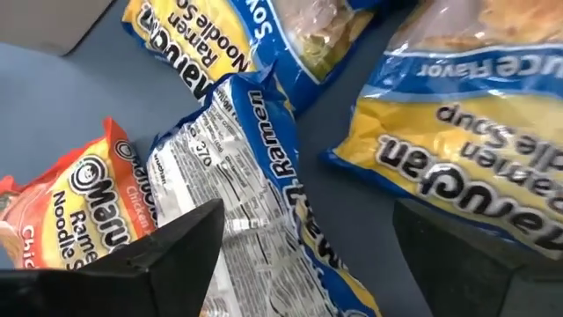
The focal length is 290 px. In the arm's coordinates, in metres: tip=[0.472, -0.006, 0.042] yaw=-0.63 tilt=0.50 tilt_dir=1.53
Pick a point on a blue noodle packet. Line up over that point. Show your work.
Blue noodle packet: at (263, 176)
Spot straight below the gripper: (328, 202)
Gap right in the image ~ -0.019 m
Gap up in the image ~ 0.013 m
Image right, in the arm's axes = (cos(yaw), sin(yaw)) = (cos(-0.63), sin(-0.63)) = (0.808, -0.589)
Image up, in the arm's axes = (-sin(yaw), cos(yaw)) = (0.589, 0.808)
Move = gap right * image right + gap up * image up = -0.019 * (0.808, -0.589) + 0.013 * (0.589, 0.808) = (-0.008, 0.022) m
Goal = tip + move = (0.472, -0.006) + (-0.008, 0.022) = (0.464, 0.016) m
Distance to move = sqrt((-0.008)**2 + 0.022**2) = 0.023 m
Lined up already (within 0.02 m)? 0.023 >= 0.02, so no
